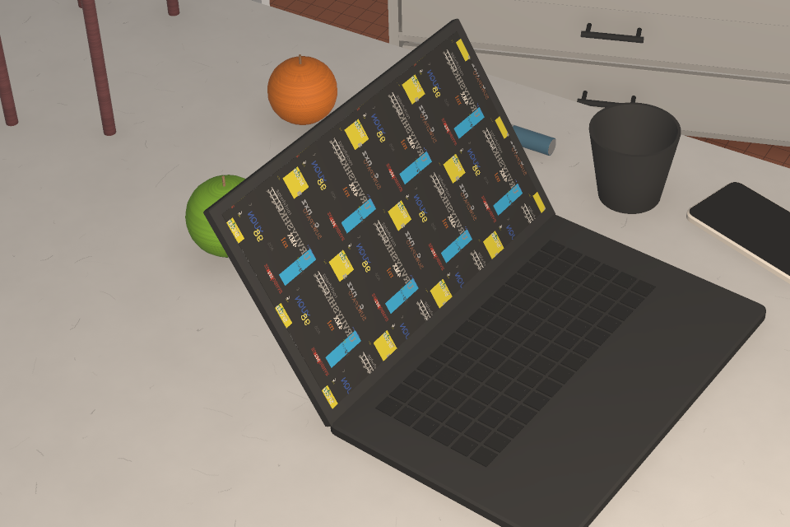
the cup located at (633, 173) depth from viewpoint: 5.1 feet
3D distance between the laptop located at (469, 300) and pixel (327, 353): 0.5 feet
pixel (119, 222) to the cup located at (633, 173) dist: 1.6 feet
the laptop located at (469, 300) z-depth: 4.9 feet
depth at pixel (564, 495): 4.3 feet
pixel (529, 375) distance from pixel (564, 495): 0.4 feet
